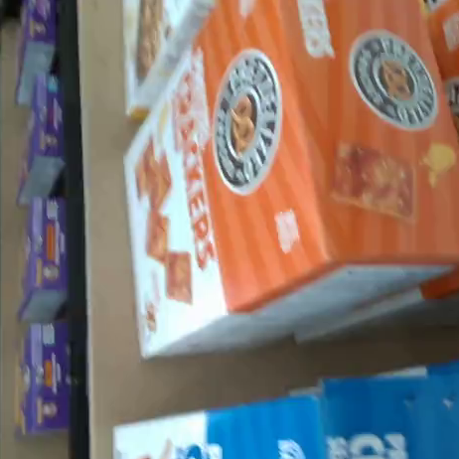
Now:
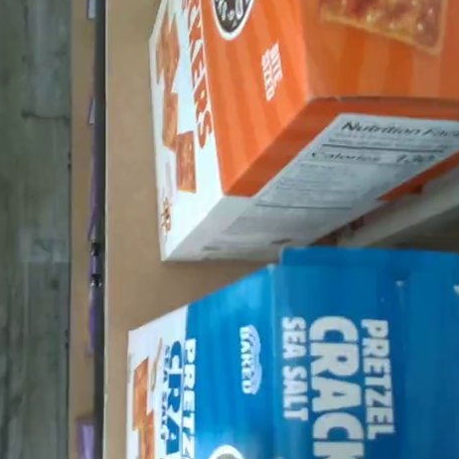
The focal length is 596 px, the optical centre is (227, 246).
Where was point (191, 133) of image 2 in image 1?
[186, 254]
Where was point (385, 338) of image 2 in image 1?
[403, 448]
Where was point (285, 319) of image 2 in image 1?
[329, 439]
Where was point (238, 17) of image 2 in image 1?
[248, 178]
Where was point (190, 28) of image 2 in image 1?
[186, 168]
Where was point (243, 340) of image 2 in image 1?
[284, 452]
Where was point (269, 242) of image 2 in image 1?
[250, 339]
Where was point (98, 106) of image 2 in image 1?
[71, 212]
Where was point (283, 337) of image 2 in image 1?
[329, 454]
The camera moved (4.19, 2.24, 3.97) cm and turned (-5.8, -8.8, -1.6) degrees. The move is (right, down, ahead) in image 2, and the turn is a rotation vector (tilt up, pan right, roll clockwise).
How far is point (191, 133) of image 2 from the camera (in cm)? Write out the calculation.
Match in image 1: (186, 254)
Lens distortion: small
Corrected for the turn = (186, 254) rotated by (5.8, 8.8, 1.6) degrees = (278, 194)
Disparity in x = 278 - 191 = 87 px
Pixels from centre = 278 - 227 = 51 px
Depth = (focal length × move right - pixels from centre × move ahead) / disparity = (596 × 4.19 - 51 × 3.97) / 87 = (2497.24 - 202.47) / 87 = 2294.77 / 87 = 26.4 cm
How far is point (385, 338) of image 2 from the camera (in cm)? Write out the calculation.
Match in image 1: (403, 448)
Lens distortion: small
Corrected for the turn = (403, 448) rotated by (5.8, 8.8, 1.6) degrees = (496, 399)
Disparity in x = 496 - 385 = 111 px
Pixels from centre = 496 - 227 = 269 px
Depth = (focal length × move right - pixels from centre × move ahead) / disparity = (596 × 4.19 - 269 × 3.97) / 111 = (2497.24 - 1067.93) / 111 = 1429.31 / 111 = 12.9 cm
